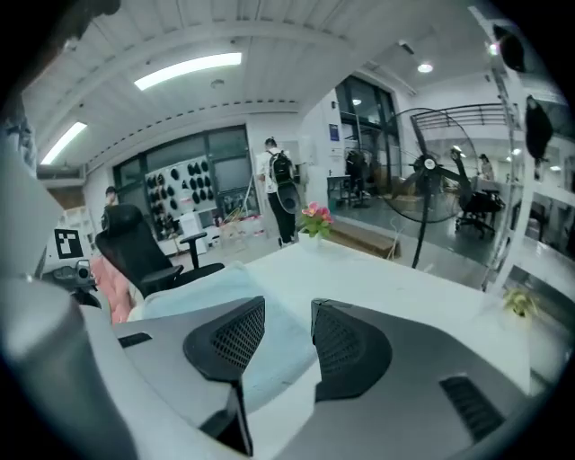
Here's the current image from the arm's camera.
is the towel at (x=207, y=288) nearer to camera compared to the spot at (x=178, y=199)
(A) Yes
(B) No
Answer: A
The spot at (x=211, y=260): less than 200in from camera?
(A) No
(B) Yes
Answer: B
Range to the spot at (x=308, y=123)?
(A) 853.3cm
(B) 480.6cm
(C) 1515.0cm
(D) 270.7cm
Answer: D
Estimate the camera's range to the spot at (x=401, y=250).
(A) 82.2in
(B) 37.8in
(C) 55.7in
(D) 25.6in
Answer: C
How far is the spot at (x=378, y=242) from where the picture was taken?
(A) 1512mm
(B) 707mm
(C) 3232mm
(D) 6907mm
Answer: A
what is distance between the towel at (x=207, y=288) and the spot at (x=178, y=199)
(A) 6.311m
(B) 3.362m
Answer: B
